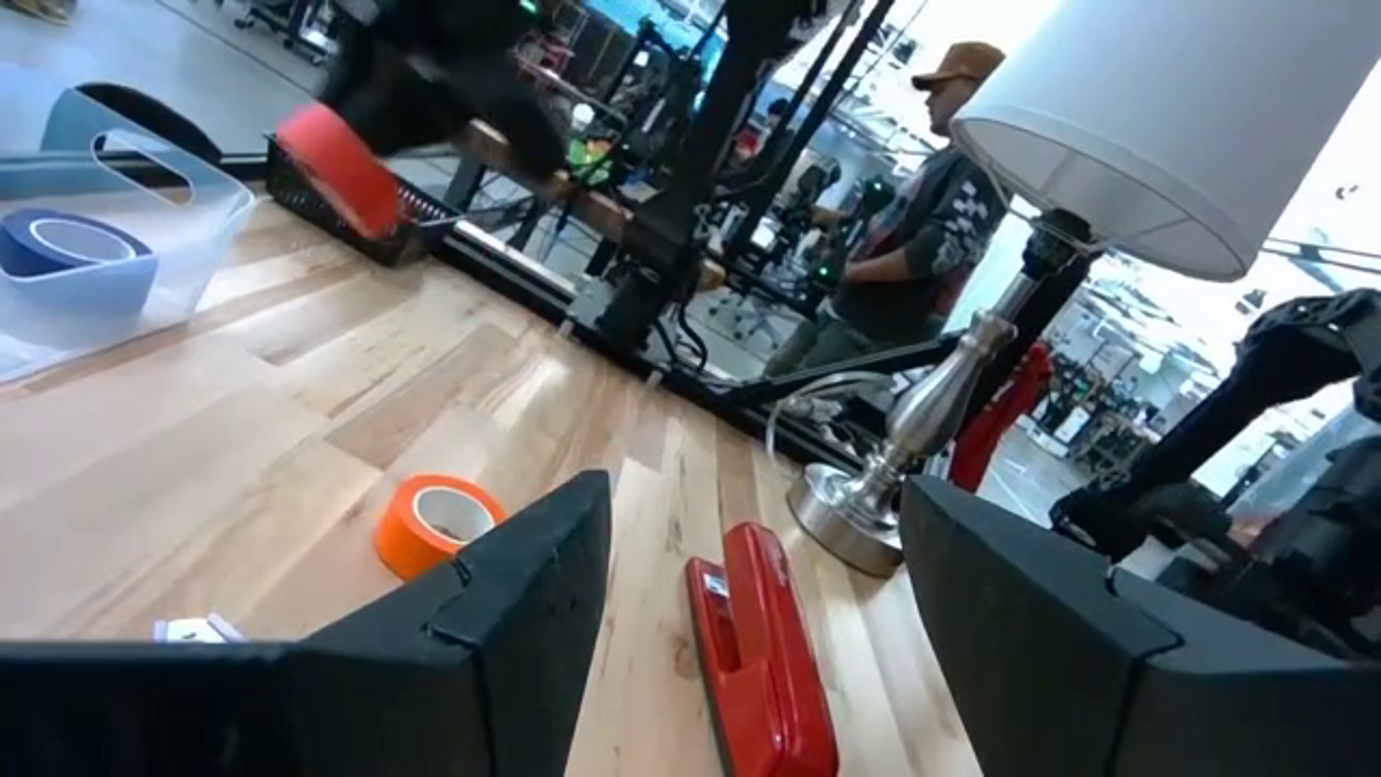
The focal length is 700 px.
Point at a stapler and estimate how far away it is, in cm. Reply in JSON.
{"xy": [769, 711], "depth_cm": 33.9}
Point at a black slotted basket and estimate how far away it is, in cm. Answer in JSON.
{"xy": [404, 247], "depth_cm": 64.3}
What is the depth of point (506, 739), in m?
0.07
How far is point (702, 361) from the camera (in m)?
0.81
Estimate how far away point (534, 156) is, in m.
0.33
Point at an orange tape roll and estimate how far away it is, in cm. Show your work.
Pixel: (443, 510)
Endpoints: (380, 553), (475, 486)
Apparent size = sqrt((475 - 380)**2 + (553 - 486)**2) = 116 px
Real size ~ 5.9 cm
Depth = focal length * real size / apparent size = 700 * 5.9 / 116 = 35.6 cm
